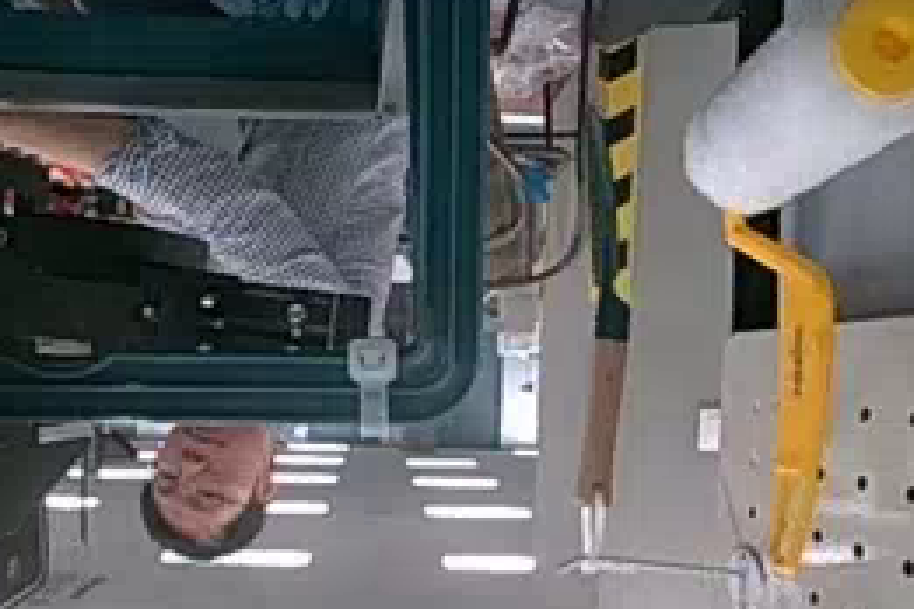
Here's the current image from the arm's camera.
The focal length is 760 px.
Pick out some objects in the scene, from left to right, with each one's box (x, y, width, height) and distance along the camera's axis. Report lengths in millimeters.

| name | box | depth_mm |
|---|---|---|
| ceiling light | [266, 500, 63, 18] | 4098 |
| ceiling light | [424, 504, 108, 18] | 4012 |
| ceiling light | [441, 553, 95, 21] | 3777 |
| yellow handle tool | [725, 214, 112, 364] | 225 |

